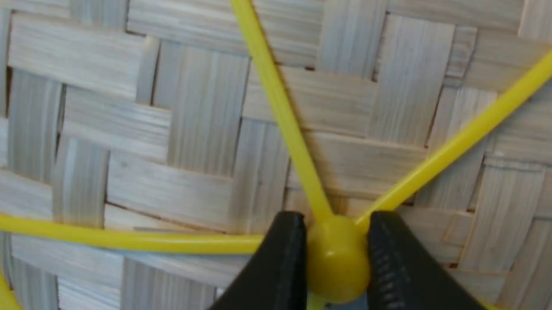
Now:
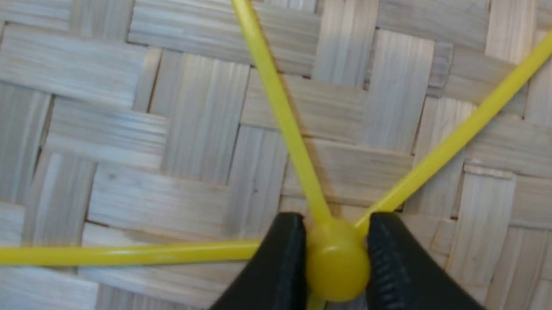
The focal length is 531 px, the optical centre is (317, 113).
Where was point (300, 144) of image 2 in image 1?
moved
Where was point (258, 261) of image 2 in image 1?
on the gripper
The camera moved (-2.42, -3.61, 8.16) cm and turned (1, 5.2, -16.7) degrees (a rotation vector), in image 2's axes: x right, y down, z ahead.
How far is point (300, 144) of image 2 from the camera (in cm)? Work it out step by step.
In image 1: it moved, so can't triangulate
Estimated depth ≈ 11.6 cm
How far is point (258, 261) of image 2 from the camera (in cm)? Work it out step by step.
In image 1: it moves with the camera, so can't triangulate
Estimated depth ≈ 9.3 cm
